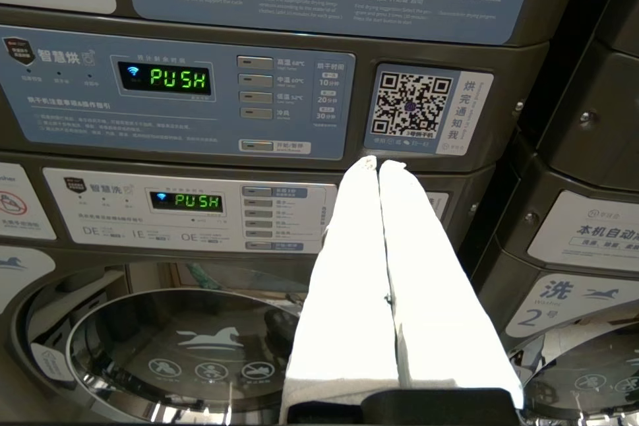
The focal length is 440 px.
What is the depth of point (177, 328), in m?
0.633
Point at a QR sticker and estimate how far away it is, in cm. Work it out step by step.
Pixel: (412, 95)
Opposite edges: (376, 101), (445, 109)
Size in the image = √((445 − 376)² + (109 − 101)²) = 69 px
Physical size ≈ 6.3 cm
Distance = focal length × physical size ÷ size in the image = 440 × 6.3 ÷ 69 = 40.2 cm
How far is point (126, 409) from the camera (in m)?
0.718
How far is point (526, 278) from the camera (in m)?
0.559
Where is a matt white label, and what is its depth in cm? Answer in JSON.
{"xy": [599, 233], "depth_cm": 49.6}
